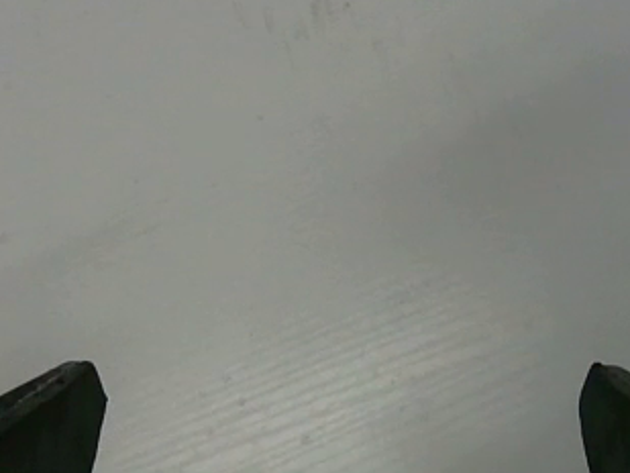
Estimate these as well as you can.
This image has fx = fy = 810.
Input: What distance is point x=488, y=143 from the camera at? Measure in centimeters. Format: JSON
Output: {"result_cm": 30.5}
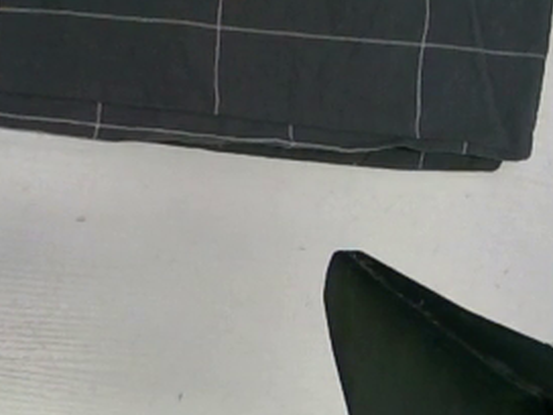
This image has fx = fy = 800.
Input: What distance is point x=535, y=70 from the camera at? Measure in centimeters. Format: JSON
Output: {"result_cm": 40.3}
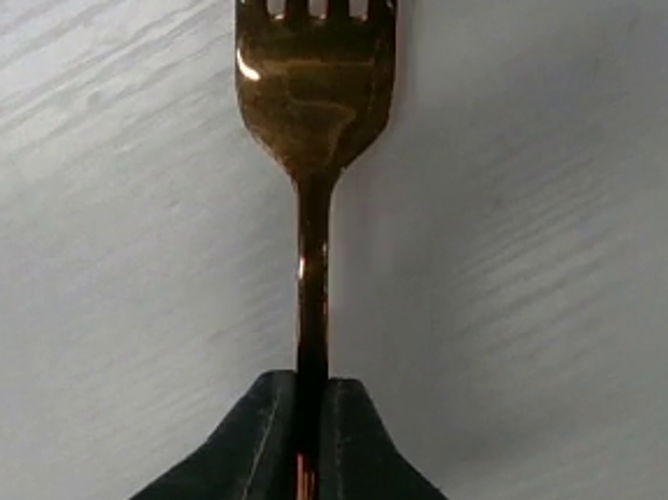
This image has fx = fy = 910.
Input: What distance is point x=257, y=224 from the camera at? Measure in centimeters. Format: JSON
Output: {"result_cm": 15.2}
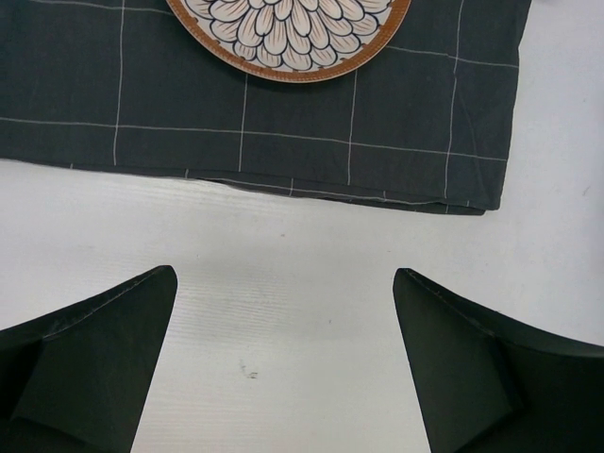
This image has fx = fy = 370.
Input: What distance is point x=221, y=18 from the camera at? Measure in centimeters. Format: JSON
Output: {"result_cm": 28.6}
